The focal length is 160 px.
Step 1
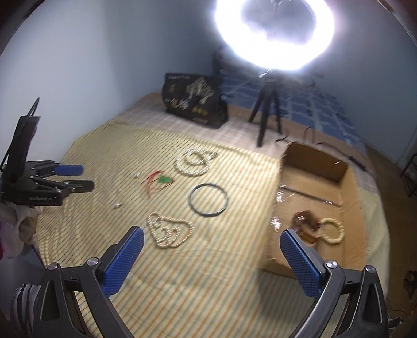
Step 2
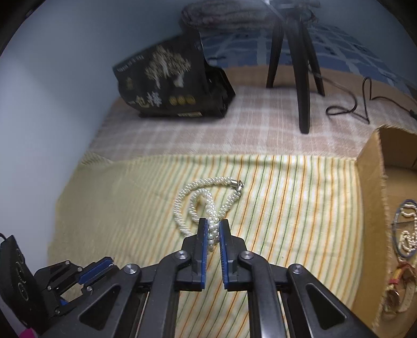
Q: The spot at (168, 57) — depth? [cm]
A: ~20.4cm
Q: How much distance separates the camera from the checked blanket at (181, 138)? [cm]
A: ~26.4cm
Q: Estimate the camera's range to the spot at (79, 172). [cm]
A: ~34.3cm
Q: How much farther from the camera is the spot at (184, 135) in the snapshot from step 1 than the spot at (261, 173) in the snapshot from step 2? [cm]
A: 25.4cm
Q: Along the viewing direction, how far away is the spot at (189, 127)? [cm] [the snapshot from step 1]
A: ~47.5cm
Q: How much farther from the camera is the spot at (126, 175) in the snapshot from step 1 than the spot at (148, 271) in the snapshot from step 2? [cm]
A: 26.9cm
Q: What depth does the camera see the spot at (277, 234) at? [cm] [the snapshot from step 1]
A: ~23.2cm
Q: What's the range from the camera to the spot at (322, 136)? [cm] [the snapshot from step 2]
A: ~18.3cm
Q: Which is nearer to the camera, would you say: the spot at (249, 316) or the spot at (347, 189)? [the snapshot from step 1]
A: the spot at (249, 316)
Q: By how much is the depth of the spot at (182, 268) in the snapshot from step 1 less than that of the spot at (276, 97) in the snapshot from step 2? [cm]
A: 4.5cm
